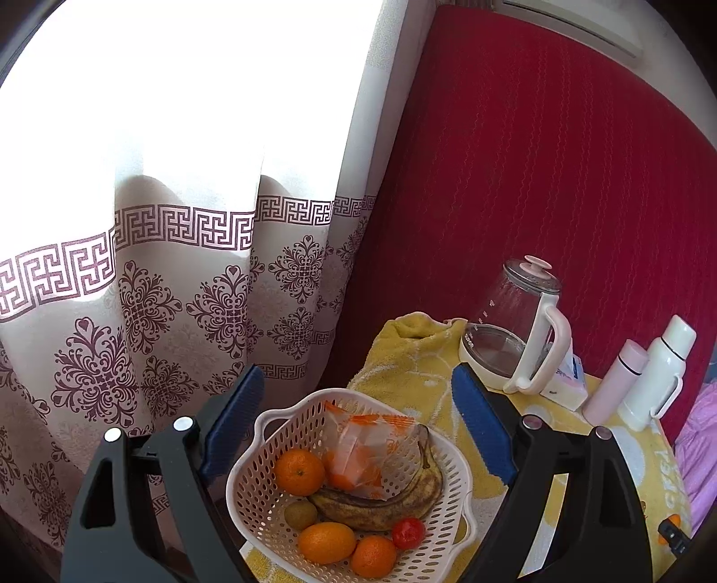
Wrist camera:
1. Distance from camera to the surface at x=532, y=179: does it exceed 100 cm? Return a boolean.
False
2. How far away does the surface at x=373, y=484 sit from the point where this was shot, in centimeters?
19.2 cm.
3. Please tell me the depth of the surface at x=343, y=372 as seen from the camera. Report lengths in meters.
1.080 m.
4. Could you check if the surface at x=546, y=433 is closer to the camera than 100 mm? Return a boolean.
True
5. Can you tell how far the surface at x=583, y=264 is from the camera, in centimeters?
66.8 cm.
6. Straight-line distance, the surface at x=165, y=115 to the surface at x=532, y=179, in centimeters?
94.7 cm.
